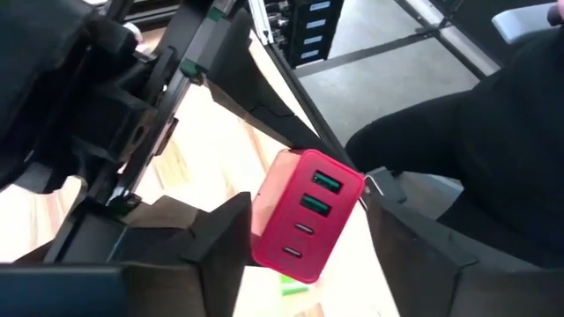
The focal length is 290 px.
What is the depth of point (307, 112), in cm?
42.9
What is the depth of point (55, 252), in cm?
9.9
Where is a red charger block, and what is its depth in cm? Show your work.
Pixel: (310, 190)
Edges: (271, 268), (327, 157)
Size in the image = sqrt((327 - 271)^2 + (268 - 157)^2) = 124 px
Physical size ≈ 4.6 cm
Depth = focal length * physical size / size in the image = 290 * 4.6 / 124 = 10.8 cm
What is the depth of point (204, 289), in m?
0.062
